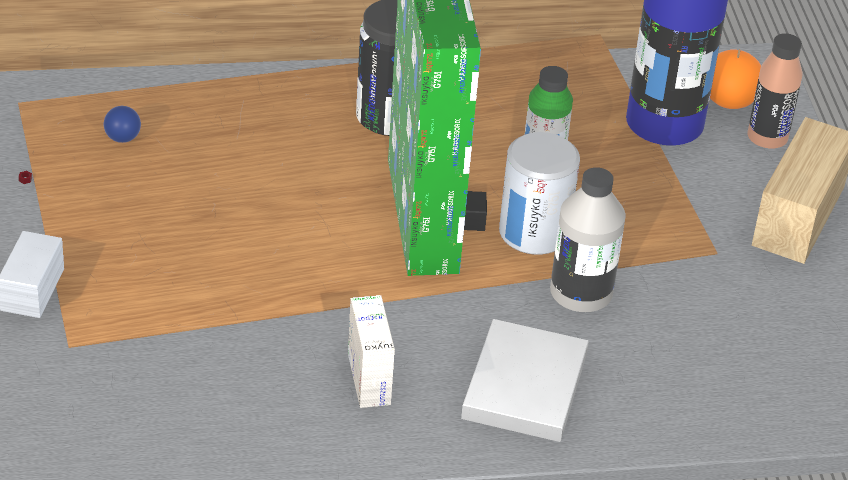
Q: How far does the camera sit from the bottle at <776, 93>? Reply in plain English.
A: It's about 234 cm away.
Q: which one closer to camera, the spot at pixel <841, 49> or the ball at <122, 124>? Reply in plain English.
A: the ball at <122, 124>
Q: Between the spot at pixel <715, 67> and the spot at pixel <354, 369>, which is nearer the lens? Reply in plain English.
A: The spot at pixel <354, 369>, it seems.
